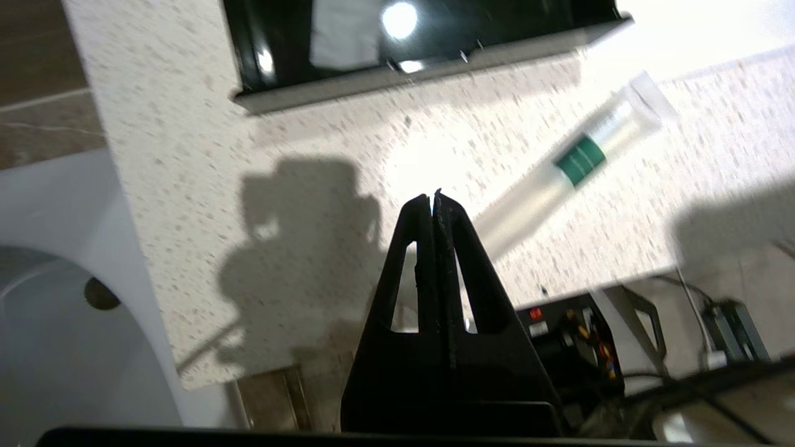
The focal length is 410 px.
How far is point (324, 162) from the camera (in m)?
0.261
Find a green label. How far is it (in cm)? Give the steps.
Location: (584, 157)
Edges: (565, 174), (596, 145)
Apparent span = √((596 − 565)² + (174 − 145)²) = 42 px
Actual span ≈ 2.6 cm
Depth = focal length × actual span ÷ apparent span = 410 × 2.6 ÷ 42 = 25.4 cm
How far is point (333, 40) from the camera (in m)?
0.256
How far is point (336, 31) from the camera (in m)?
0.255
